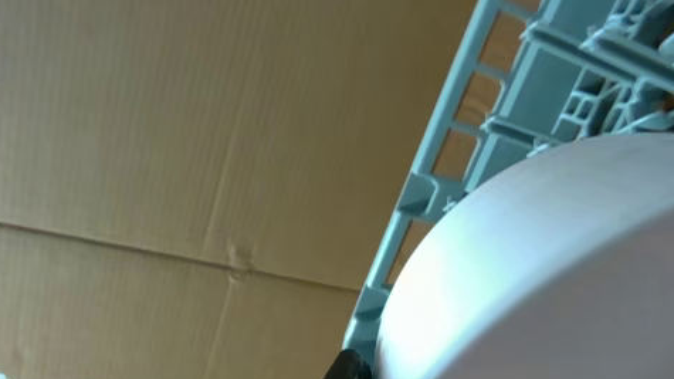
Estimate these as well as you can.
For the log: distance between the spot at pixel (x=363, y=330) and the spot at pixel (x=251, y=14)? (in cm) 30.1 cm
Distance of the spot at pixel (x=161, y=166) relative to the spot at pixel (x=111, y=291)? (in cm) 16.0 cm
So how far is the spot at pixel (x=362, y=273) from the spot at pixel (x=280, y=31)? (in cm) 29.0 cm
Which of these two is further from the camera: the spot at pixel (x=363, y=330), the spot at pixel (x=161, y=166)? the spot at pixel (x=161, y=166)
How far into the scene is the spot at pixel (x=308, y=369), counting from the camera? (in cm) 61.0 cm
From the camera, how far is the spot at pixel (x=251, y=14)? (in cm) 44.1 cm
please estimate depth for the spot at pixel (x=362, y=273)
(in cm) 56.4 cm
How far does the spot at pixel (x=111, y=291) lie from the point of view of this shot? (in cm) 52.2 cm
